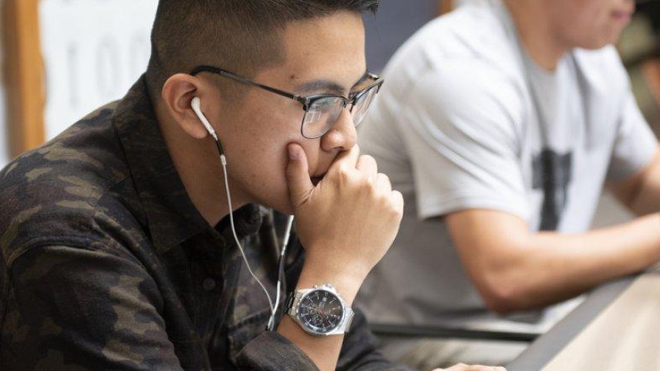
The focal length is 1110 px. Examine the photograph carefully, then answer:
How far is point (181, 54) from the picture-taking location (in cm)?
117

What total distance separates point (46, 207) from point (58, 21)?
4.77 feet

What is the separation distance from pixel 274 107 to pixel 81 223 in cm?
23

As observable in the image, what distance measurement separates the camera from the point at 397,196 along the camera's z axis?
123 cm

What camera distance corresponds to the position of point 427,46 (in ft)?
6.38

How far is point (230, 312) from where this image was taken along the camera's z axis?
1261 millimetres

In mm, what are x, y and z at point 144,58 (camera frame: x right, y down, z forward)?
(-448, -308, 2694)

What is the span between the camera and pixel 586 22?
205 centimetres

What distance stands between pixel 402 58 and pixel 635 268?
1.79 ft

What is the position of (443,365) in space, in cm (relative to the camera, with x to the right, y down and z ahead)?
(19, 29, 182)

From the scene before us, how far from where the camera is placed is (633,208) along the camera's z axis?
237cm

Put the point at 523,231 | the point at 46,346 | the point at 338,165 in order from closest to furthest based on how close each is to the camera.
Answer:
the point at 46,346
the point at 338,165
the point at 523,231

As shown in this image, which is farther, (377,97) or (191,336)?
(377,97)

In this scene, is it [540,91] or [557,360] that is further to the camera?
[540,91]

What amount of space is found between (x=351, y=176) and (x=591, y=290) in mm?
742

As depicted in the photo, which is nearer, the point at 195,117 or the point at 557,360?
the point at 195,117

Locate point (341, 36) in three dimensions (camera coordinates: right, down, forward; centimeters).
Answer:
(1, -15, 113)

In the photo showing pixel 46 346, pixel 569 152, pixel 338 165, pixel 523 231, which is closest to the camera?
pixel 46 346

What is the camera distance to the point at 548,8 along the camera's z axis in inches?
81.6

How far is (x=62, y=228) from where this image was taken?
40.8 inches

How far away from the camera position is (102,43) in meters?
2.56

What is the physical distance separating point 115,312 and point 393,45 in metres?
3.10

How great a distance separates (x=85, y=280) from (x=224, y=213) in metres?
0.24
